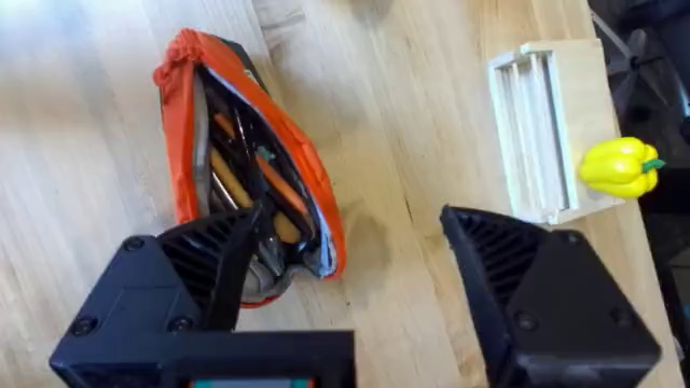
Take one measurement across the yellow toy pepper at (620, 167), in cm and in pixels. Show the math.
Real size ~ 5.9 cm
Edge pixels: (611, 195), (631, 137)
Apparent size = sqrt((631 - 611)**2 + (195 - 137)**2) = 61 px
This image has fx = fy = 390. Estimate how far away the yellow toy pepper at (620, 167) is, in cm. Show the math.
Depth = focal length * real size / apparent size = 390 * 5.9 / 61 = 37.7 cm
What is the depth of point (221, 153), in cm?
33.2
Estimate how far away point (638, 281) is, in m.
0.525
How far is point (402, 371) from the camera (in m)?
0.414
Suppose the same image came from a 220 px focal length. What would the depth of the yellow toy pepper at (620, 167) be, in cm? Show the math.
Depth = focal length * real size / apparent size = 220 * 5.9 / 61 = 21.3 cm
